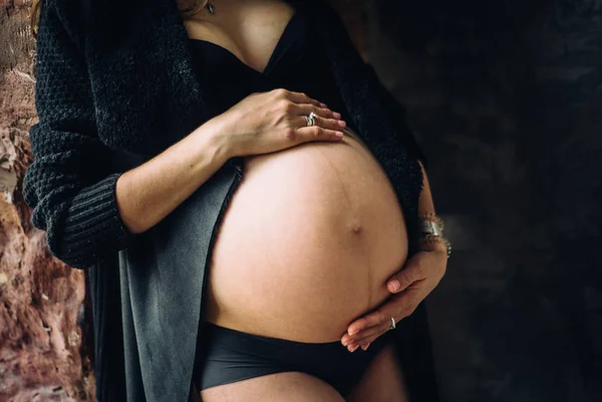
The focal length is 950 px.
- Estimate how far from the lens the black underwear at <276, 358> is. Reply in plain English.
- The distance from the camera to the black underwear at <276, 358> is 144.4 centimetres.
